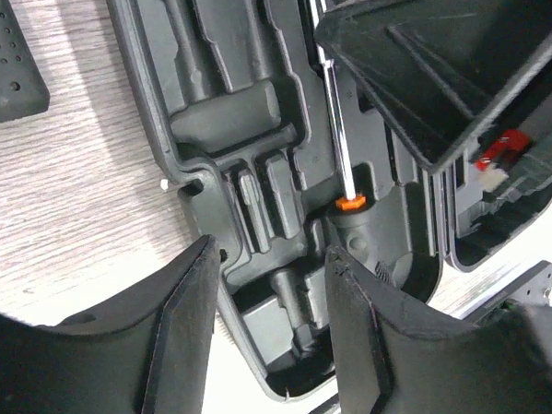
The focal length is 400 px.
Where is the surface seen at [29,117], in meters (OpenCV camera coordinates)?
(-0.092, -0.033, 0.147)

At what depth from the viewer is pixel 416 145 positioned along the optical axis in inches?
5.61

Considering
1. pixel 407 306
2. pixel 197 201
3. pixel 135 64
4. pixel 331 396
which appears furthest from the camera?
pixel 331 396

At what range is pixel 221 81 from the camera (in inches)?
6.27

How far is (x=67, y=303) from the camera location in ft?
0.565

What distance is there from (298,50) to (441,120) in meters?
0.069

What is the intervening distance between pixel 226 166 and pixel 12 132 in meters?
0.081

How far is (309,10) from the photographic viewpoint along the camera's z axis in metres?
0.168

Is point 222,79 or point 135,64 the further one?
point 222,79

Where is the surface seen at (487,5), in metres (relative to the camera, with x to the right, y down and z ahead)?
(0.063, -0.060, 0.116)

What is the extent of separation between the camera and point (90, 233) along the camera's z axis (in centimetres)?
17.0

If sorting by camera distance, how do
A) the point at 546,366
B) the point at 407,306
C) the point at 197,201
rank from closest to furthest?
the point at 546,366 < the point at 407,306 < the point at 197,201

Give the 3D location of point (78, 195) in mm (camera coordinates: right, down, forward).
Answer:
(-81, -5, 164)

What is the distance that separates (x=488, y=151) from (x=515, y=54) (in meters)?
0.031

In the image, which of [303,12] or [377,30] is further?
[303,12]

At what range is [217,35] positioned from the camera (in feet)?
0.497

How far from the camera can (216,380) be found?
22.8 cm

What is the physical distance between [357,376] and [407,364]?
1.37 inches

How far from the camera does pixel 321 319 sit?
0.220m

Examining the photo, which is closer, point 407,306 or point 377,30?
point 407,306

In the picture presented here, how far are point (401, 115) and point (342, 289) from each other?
77mm

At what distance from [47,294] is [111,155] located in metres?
0.065

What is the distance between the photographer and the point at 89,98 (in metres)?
0.156
